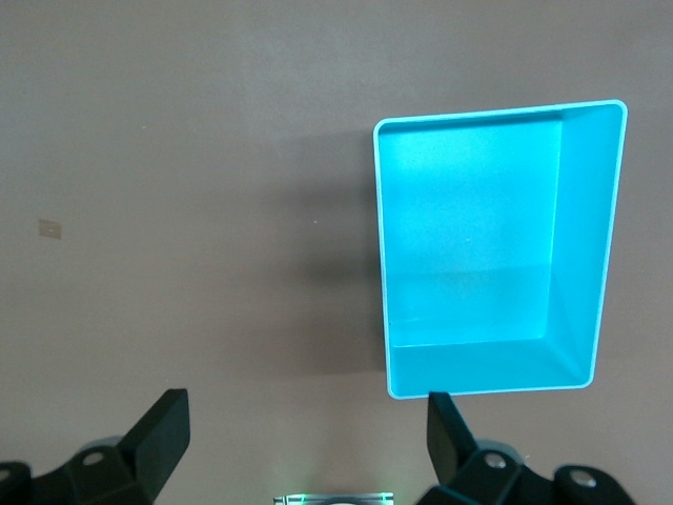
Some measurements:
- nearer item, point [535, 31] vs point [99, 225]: point [535, 31]
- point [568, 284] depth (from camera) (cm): 49.6
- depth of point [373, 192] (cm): 51.2
